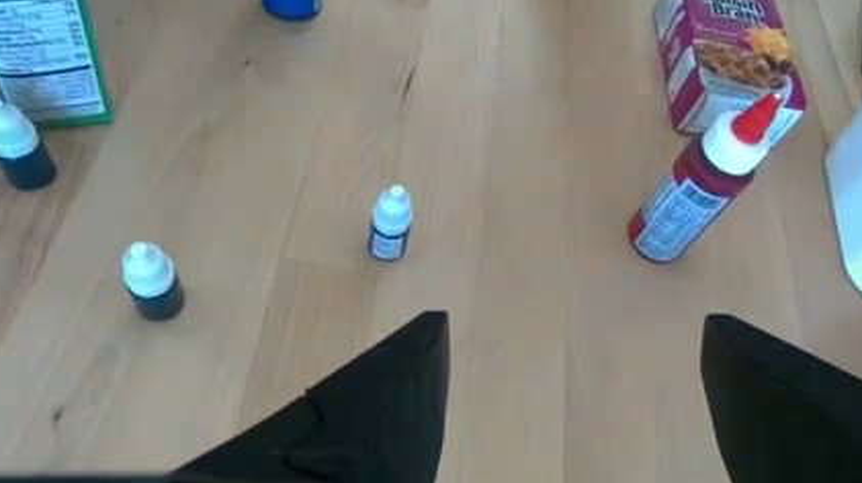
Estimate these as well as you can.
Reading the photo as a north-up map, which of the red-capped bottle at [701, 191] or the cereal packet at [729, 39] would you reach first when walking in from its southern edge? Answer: the red-capped bottle
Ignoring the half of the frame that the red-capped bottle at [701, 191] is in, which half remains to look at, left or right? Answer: left
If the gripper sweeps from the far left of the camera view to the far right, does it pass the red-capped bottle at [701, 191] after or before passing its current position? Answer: after
